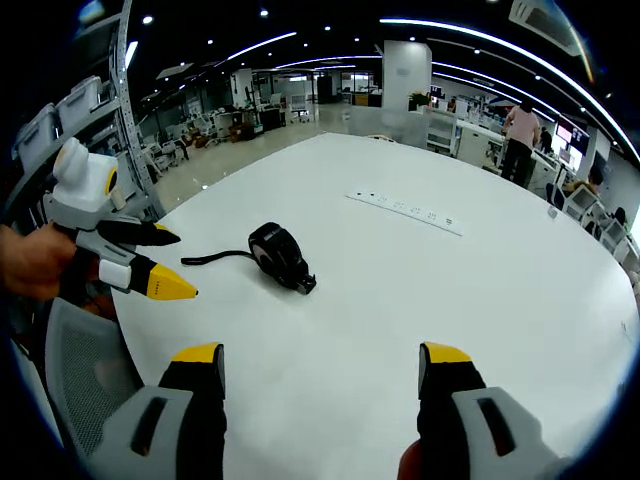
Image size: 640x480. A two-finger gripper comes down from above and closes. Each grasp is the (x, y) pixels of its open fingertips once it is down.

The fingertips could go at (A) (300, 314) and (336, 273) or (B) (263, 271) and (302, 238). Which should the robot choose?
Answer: B

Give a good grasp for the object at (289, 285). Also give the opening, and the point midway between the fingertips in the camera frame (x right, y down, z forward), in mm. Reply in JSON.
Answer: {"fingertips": [[253, 260], [307, 244]], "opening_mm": 82, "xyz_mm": [-63, 9, 300]}

